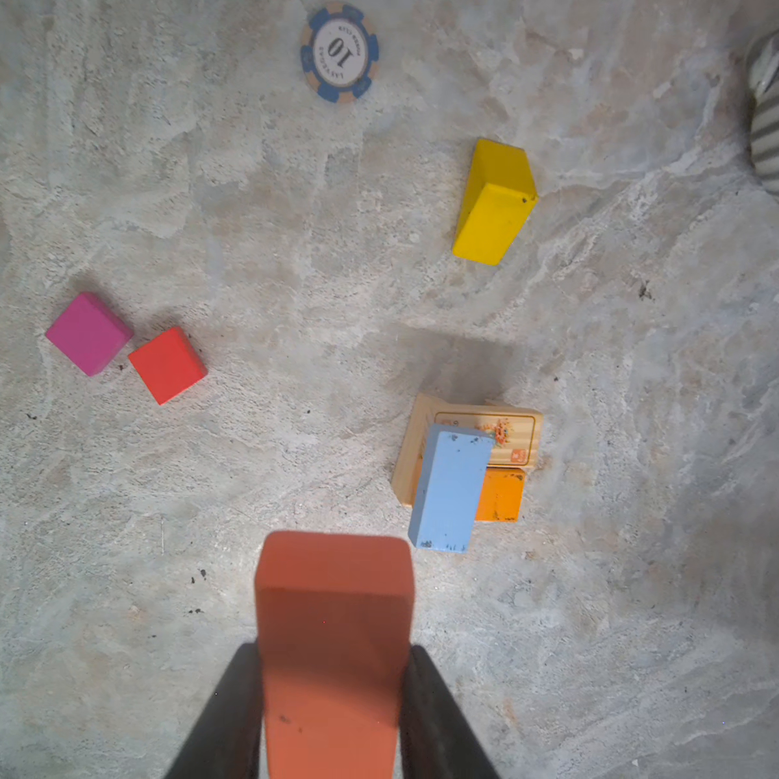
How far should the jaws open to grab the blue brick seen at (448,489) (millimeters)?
33 millimeters
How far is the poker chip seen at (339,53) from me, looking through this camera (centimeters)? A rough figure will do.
22 centimeters
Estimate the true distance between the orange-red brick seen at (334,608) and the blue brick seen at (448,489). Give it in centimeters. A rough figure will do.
15 centimeters
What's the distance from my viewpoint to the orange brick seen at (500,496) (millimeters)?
241 millimeters
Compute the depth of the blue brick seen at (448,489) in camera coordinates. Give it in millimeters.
220 millimeters
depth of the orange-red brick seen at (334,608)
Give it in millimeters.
80 millimeters
